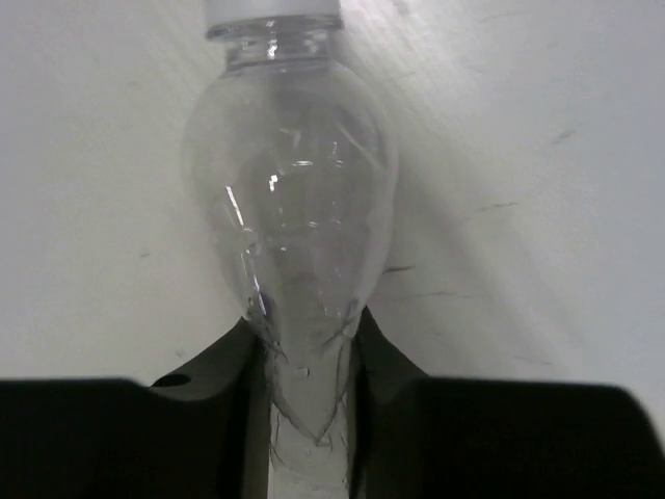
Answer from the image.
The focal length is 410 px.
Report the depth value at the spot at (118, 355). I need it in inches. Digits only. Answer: 7.9
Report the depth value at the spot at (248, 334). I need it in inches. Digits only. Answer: 4.6
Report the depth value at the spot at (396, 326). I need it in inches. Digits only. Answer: 4.2
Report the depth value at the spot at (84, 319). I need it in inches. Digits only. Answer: 7.6
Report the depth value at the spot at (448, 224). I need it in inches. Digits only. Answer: 6.4
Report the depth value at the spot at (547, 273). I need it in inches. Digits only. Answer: 6.6
